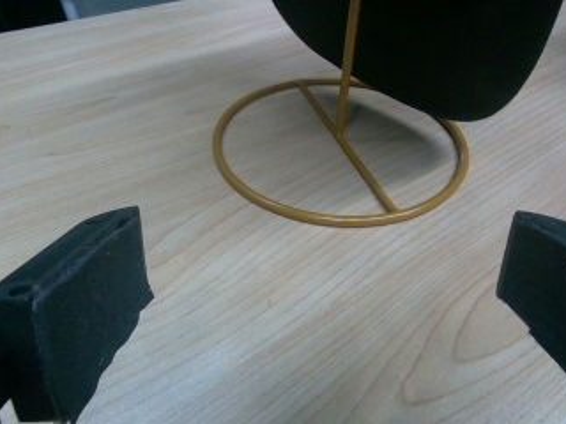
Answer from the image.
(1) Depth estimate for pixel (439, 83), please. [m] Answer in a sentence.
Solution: The camera sees pixel (439, 83) at a depth of 0.195 m.
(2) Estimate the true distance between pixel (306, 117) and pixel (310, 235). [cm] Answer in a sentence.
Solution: The straight-line distance between pixel (306, 117) and pixel (310, 235) is 11.2 cm.
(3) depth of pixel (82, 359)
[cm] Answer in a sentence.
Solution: The distance from the camera to pixel (82, 359) is 6.8 cm.
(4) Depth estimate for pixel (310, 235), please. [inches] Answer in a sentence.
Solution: Pixel (310, 235) lies at roughly 7.5 in from the camera.
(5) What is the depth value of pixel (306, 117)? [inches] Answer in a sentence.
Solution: Pixel (306, 117) lies at roughly 10.6 in from the camera.
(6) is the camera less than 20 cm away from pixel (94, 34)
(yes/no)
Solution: no
